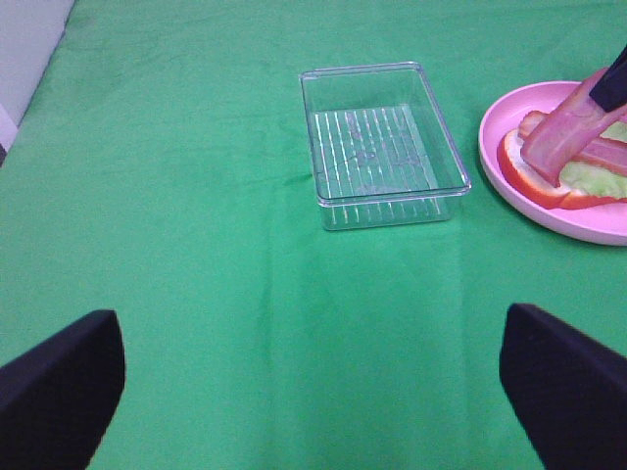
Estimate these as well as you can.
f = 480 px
Find which of pixel (128, 289) and pixel (344, 443) lies farther from the camera. pixel (128, 289)
distance camera pixel (306, 430) 13.3 in
the depth at pixel (545, 439)? 4.1 in
Does the camera see pixel (106, 338) at a greater distance than pixel (133, 342)? True or false? false
